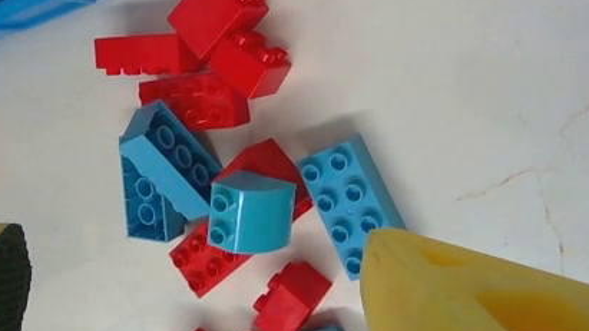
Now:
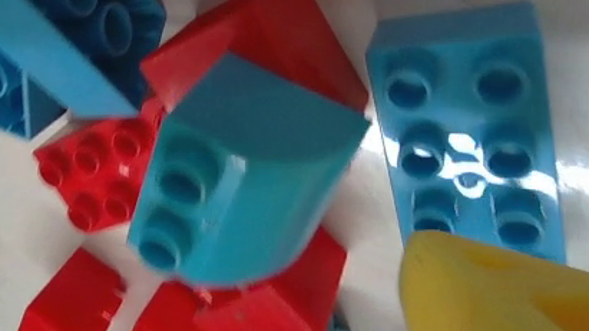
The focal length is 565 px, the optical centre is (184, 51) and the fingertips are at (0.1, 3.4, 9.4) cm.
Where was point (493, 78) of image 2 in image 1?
[335, 160]
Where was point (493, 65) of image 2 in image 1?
[334, 155]
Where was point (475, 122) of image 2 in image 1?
[339, 182]
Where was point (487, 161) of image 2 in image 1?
[348, 198]
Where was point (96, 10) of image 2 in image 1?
[191, 166]
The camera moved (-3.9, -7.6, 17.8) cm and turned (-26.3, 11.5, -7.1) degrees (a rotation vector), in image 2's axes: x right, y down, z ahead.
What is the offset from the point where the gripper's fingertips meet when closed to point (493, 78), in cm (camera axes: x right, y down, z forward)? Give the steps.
In image 1: (335, 160)
Lens distortion: small
Corrected for the turn = (335, 160) rotated by (26.3, -11.5, 7.1) degrees = (220, -93)
Shift in x = 220 − 493 = -273 px
Pixels from centre = 220 − 184 = 36 px
Depth = (focal length × move right − pixels from centre × move ahead) / shift = (565 × (-3.9) − 36 × 17.8) / (-273) = (-2203.5 − 640.8) / (-273) = -2844.3 / (-273) = 10.4 cm
Right of the camera = (x − centre x) × depth / focal length = (493 − 184) × 10.4 / 565 = 5.7 cm
Down from the camera = (y − centre y) × depth / focal length = (78 − 51) × 10.4 / 565 = 0.5 cm
Offset = (right, down, depth) − fingertips = (5.7, 0.5, 10.4) − (0.1, 3.4, 9.4) = (5.6, -2.9, 1.0) cm
Would closing now pinch that exact spot? no
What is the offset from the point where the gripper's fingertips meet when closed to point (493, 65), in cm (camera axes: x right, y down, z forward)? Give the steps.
In image 1: (334, 155)
Lens distortion: small
Corrected for the turn = (334, 155) rotated by (26.3, -11.5, 7.1) degrees = (220, -98)
Shift in x = 220 − 493 = -273 px
Pixels from centre = 220 − 184 = 36 px
Depth = (focal length × move right − pixels from centre × move ahead) / shift = (565 × (-3.9) − 36 × 17.8) / (-273) = (-2203.5 − 640.8) / (-273) = -2844.3 / (-273) = 10.4 cm
Right of the camera = (x − centre x) × depth / focal length = (493 − 184) × 10.4 / 565 = 5.7 cm
Down from the camera = (y − centre y) × depth / focal length = (65 − 51) × 10.4 / 565 = 0.3 cm
Offset = (right, down, depth) − fingertips = (5.7, 0.3, 10.4) − (0.1, 3.4, 9.4) = (5.6, -3.1, 1.0) cm
Would closing now pinch that exact spot? no
